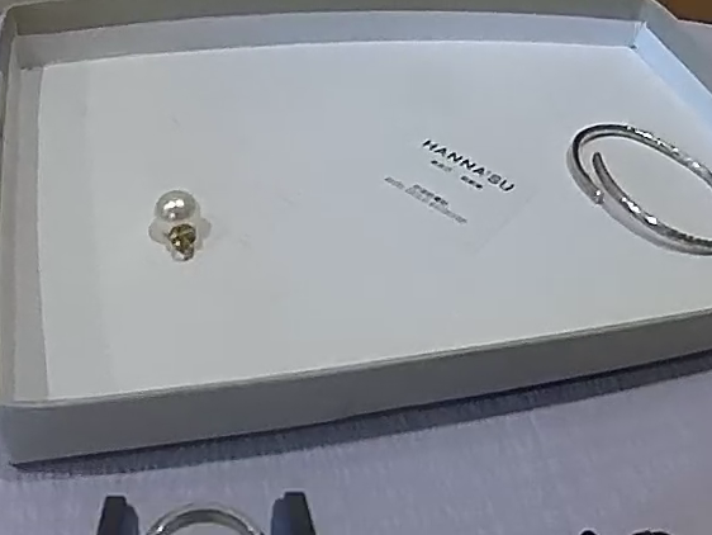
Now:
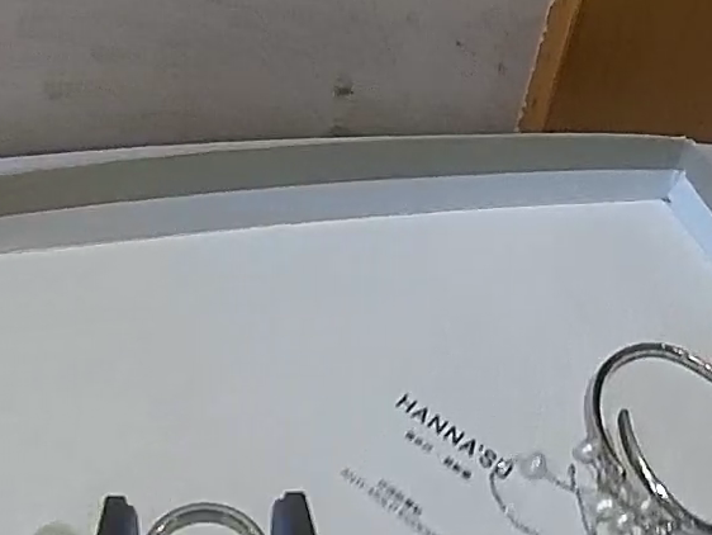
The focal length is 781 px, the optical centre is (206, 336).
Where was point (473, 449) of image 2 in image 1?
[482, 173]
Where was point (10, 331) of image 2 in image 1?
[122, 101]
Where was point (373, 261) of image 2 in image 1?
[397, 65]
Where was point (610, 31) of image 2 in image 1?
out of view
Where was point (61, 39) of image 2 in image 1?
out of view
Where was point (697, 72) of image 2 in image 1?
out of view
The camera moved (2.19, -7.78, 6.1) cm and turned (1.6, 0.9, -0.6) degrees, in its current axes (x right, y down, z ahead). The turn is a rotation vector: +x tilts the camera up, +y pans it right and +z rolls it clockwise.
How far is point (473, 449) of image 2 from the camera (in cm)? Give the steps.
Same point in image 1: (482, 173)
Lens distortion: too large to triangulate
Estimated depth ≈ 19.5 cm
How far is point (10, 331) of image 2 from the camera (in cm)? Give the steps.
Same point in image 1: (122, 101)
Lens distortion: too large to triangulate
Estimated depth ≈ 21.9 cm
